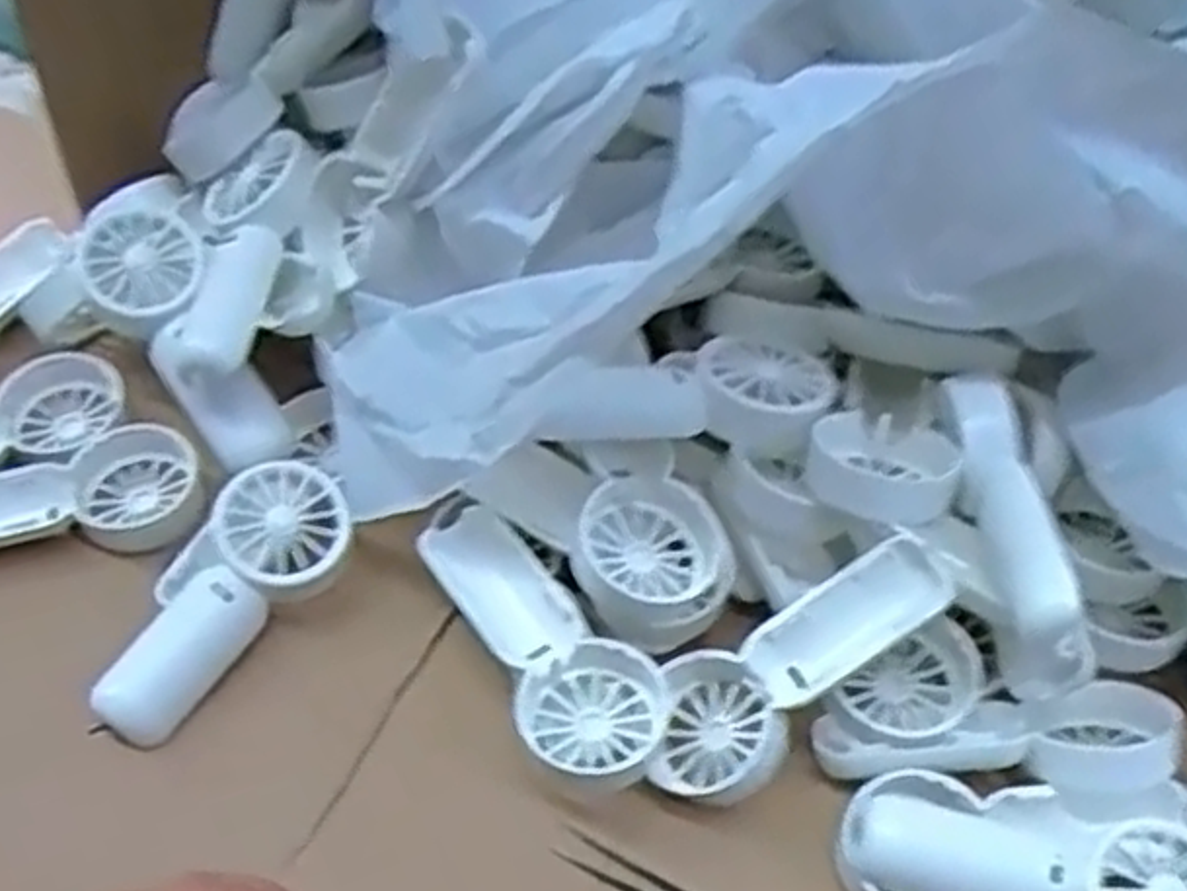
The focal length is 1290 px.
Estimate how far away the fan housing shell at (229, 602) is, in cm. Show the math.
Edge pixels: (93, 716), (334, 477)
Physical size ≈ 11.8 cm
Size in the image = √((334 − 93)² + (716 − 477)²) = 339 px
Distance = focal length × physical size / size in the image = 1290 × 11.8 / 339 = 44.9 cm
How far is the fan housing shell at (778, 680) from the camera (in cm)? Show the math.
Edge pixels: (651, 783), (910, 535)
Physical size ≈ 11.4 cm
Size in the image = √((910 − 651)² + (783 − 535)²) = 359 px
Distance = focal length × physical size / size in the image = 1290 × 11.4 / 359 = 41.0 cm
